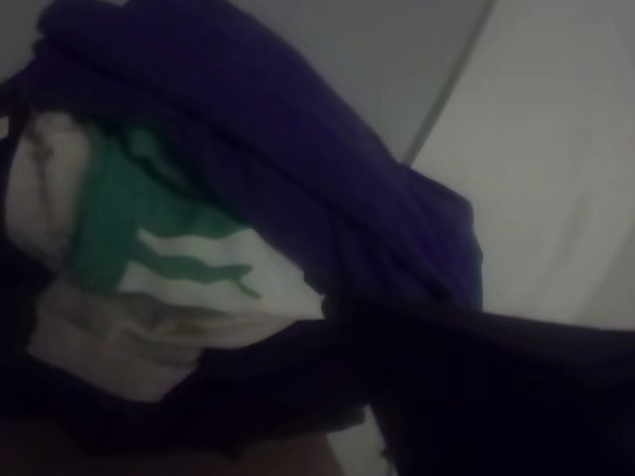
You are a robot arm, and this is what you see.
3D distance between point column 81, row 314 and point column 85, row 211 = 0.044 m
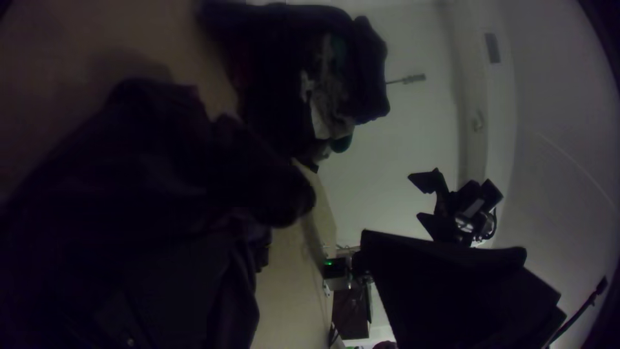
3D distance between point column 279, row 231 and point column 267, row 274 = 0.077 m
